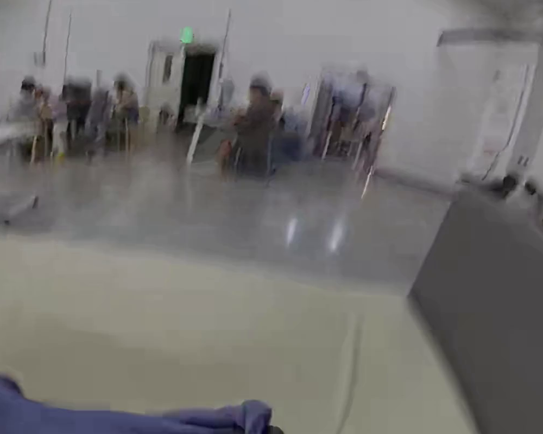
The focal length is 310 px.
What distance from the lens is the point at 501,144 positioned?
226.04 inches

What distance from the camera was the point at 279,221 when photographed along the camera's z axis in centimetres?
299.8

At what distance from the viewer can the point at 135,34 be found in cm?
554.0

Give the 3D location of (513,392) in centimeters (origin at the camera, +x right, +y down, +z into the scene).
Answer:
(57.8, 35.5, 49.1)

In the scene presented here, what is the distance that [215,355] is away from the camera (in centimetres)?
64.5

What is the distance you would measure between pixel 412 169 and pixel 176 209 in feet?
19.759

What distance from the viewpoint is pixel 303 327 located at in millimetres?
804

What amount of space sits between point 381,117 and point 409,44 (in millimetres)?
1882

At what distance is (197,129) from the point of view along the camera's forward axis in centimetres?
391.5

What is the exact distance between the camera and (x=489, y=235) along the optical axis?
2.415 ft

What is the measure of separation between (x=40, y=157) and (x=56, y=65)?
133.44 inches

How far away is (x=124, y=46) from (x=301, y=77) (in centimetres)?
371.7

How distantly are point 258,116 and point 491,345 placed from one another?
3.602 meters

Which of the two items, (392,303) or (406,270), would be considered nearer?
(392,303)

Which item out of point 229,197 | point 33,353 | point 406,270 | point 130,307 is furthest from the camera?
point 229,197

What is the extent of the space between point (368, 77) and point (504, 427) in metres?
6.857

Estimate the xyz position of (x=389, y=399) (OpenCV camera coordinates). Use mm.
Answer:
(291, 412, 604)

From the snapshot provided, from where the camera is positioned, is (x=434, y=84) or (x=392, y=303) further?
(x=434, y=84)

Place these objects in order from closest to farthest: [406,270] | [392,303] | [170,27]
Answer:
[392,303] → [406,270] → [170,27]

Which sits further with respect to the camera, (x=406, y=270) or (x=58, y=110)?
(x=58, y=110)

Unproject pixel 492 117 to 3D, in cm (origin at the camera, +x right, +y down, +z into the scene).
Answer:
(515.5, -268.4, 605.9)

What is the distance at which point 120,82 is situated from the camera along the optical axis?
465.9cm

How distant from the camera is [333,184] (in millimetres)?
4972
